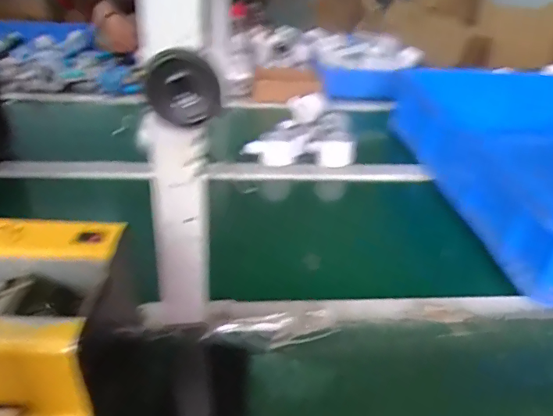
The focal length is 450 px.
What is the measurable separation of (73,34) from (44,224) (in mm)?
1945

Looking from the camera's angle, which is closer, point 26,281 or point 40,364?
point 40,364

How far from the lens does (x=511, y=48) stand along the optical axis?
79.46 inches

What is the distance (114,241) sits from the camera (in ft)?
1.120

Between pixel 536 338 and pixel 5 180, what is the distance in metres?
0.819

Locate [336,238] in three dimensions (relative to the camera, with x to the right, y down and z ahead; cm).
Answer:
(8.1, 4.1, 60.8)

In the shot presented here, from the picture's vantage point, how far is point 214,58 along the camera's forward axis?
37.41 inches

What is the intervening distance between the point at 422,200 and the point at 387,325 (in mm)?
458

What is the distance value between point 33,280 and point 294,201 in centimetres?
55.7

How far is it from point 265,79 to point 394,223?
0.495 meters

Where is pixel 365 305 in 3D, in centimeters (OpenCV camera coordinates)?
(9.7, 10.5, 48.7)

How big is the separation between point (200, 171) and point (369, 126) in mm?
636

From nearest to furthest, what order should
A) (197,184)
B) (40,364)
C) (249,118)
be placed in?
1. (40,364)
2. (197,184)
3. (249,118)

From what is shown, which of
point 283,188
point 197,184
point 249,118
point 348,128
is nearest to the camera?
point 197,184

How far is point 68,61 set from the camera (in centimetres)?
112.9

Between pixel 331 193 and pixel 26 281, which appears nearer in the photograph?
pixel 26 281

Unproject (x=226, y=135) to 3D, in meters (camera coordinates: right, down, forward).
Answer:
(-0.122, -0.177, 1.101)

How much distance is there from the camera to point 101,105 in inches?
46.46

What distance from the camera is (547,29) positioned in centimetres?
192.7

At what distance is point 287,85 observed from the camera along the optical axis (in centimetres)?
115.2

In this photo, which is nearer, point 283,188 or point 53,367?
point 53,367

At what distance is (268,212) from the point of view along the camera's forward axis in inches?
31.22

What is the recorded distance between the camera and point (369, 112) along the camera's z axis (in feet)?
3.035
